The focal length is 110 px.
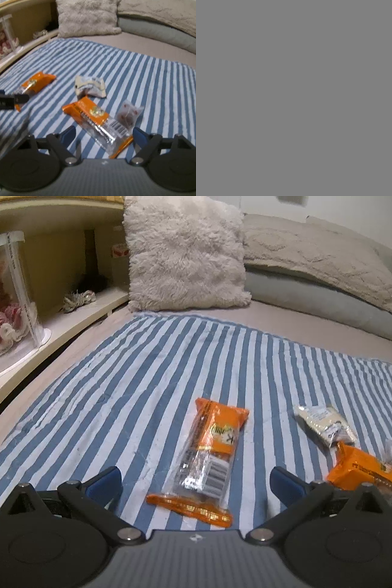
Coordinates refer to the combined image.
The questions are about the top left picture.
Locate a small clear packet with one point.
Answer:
[128,114]

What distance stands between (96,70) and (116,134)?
20.1cm

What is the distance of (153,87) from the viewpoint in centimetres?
24.8

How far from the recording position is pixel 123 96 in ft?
0.778

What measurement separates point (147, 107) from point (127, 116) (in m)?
0.058

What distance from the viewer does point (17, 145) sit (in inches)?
2.56

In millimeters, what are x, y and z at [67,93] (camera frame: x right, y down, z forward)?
(-69, -12, 252)

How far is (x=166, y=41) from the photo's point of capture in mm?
522

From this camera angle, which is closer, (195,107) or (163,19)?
(195,107)

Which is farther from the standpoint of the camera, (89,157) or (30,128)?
(30,128)

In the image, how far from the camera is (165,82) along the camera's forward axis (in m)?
0.257

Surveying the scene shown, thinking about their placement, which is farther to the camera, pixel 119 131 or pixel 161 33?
pixel 161 33

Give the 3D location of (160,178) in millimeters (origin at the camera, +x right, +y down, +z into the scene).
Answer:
(29, 38, 36)

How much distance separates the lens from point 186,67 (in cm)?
29.4

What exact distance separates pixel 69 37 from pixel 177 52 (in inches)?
22.72

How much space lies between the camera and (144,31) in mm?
554

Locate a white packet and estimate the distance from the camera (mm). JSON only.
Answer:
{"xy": [91, 87], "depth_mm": 241}

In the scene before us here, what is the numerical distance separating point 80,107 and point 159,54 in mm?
411

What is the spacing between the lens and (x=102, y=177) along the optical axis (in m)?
0.044
